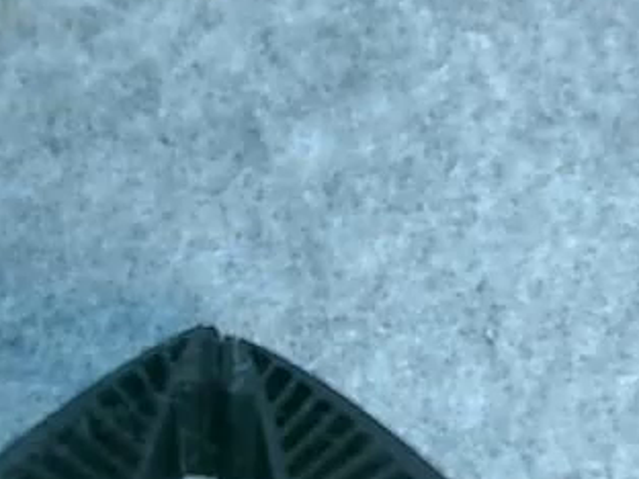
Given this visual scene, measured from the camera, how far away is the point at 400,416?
133mm

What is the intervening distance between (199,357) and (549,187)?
0.188 feet

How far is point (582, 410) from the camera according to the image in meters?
0.136

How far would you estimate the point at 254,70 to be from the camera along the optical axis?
0.129 m

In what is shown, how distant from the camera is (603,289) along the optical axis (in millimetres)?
137

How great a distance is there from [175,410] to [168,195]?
3.2cm

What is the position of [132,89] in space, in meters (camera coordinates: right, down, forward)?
(-0.026, -0.021, 0.127)

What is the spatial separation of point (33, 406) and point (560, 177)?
0.081 m

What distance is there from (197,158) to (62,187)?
0.74 inches

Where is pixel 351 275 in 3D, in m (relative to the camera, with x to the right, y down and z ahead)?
(0.004, 0.005, 0.132)

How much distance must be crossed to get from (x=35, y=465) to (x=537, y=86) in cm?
8.6

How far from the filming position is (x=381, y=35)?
13.2cm

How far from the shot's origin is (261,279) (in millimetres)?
130

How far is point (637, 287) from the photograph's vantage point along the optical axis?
13.8 centimetres

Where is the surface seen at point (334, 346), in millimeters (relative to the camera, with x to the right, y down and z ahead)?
(2, 15, 132)

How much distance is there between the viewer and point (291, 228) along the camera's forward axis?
0.130 meters

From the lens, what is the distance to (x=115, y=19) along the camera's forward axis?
126 mm
